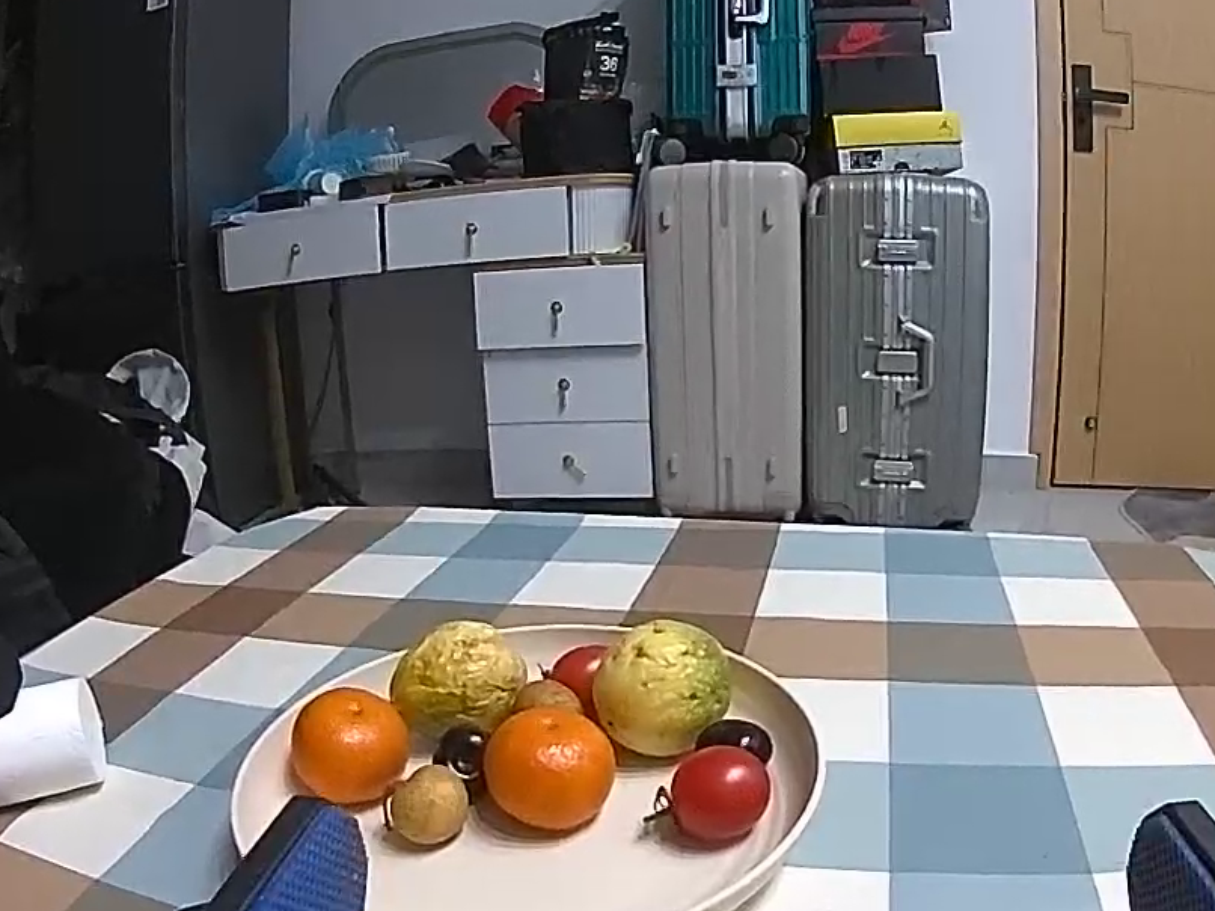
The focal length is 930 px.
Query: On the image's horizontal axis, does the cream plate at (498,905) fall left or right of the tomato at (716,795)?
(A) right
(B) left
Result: B
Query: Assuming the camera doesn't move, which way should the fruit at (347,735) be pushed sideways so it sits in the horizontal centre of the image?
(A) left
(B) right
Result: B
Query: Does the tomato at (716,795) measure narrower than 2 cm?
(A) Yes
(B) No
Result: B
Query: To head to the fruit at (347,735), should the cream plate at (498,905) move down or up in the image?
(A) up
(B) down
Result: A
